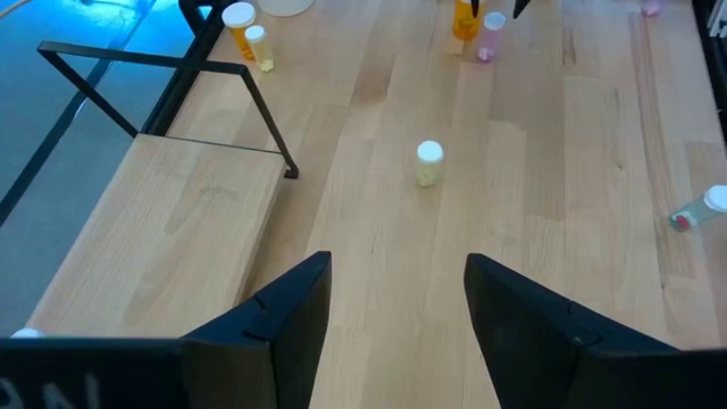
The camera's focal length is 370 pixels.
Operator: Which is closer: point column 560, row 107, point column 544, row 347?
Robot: point column 544, row 347
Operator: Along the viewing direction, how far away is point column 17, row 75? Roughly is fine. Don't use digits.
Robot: one hundred seventy-eight centimetres
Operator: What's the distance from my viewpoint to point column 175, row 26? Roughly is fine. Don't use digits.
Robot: one hundred eighty-five centimetres
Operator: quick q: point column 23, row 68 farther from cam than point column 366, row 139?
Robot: yes
